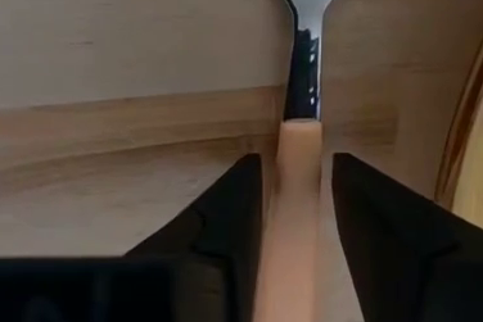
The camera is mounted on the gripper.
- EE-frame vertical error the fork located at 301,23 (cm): up by 4.1
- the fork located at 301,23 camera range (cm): 9.3
